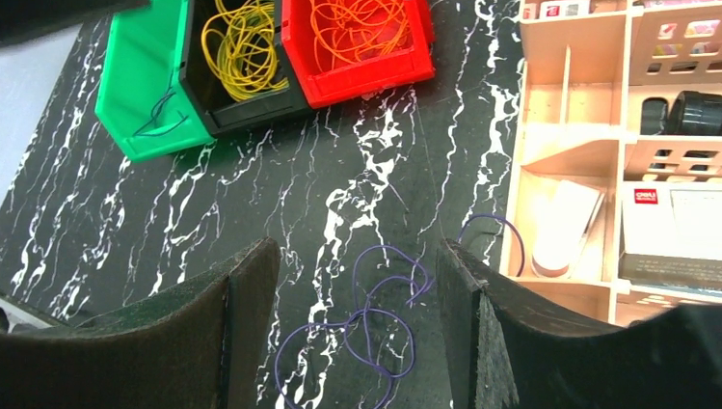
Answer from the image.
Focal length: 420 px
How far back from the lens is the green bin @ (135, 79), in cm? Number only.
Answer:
49.3
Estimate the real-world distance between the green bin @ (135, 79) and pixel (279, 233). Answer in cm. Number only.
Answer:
26.8
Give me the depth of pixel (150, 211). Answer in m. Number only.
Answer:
0.497
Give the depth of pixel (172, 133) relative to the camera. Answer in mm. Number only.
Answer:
455
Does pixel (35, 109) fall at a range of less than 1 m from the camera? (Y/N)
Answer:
Y
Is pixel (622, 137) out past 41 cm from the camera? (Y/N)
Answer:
N
